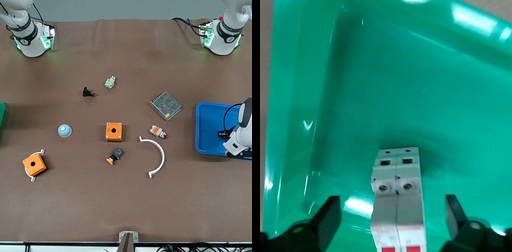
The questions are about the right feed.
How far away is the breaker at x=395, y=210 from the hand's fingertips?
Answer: 1.2 inches
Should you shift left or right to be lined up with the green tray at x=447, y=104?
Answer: right
